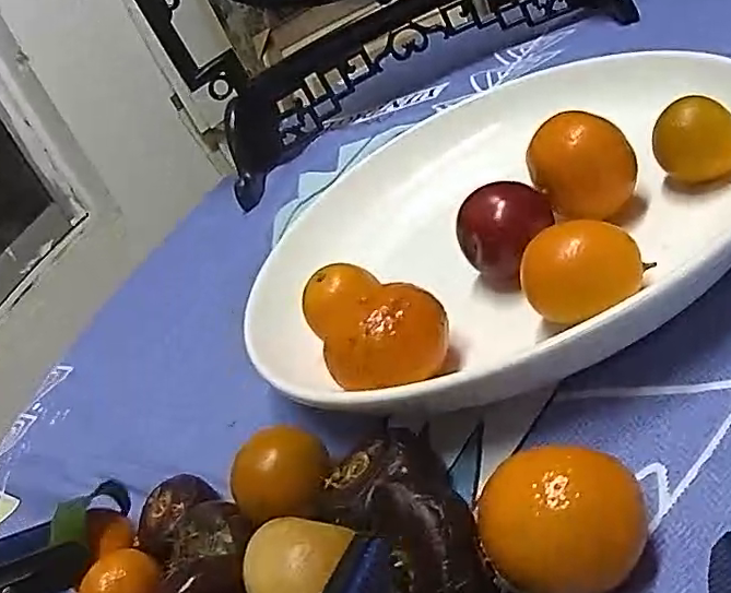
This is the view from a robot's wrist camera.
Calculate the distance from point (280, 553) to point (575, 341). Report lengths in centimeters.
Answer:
10.0cm
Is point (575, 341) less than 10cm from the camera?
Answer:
nope
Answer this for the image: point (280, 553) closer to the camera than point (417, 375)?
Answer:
yep
